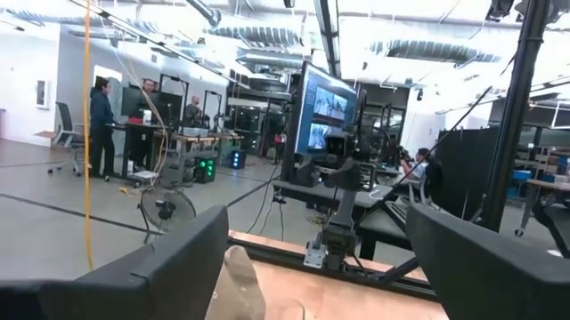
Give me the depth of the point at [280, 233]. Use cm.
Estimated at 347.1cm.
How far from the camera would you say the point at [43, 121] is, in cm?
Maybe 546.1cm.
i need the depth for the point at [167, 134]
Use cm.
The point at [167, 134] sits about 486.8cm away.
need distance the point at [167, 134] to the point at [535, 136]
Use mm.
Best guess: 6216mm.
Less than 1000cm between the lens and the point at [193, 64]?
Yes
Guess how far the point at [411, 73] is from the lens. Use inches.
It's 208.7in away.
